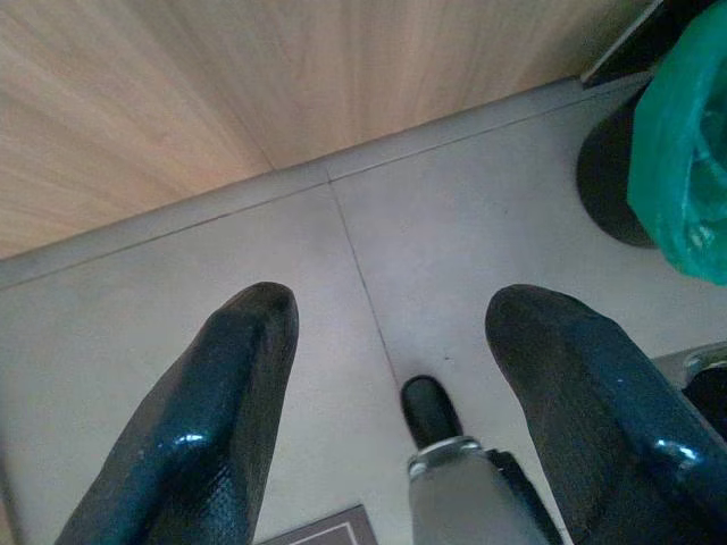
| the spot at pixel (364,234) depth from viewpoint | 669mm |
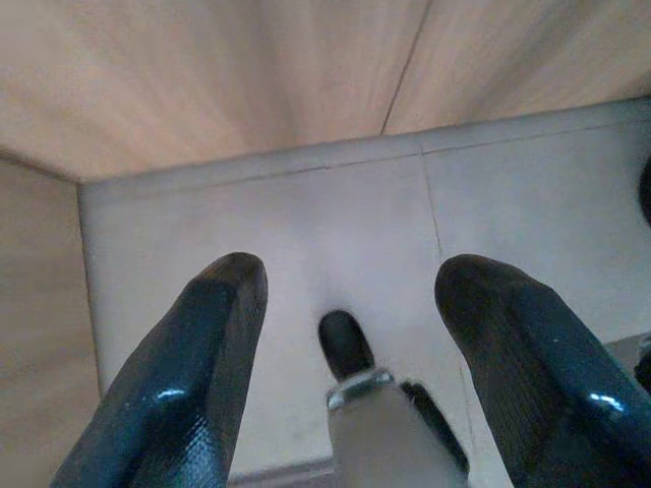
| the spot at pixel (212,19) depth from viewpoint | 306mm |
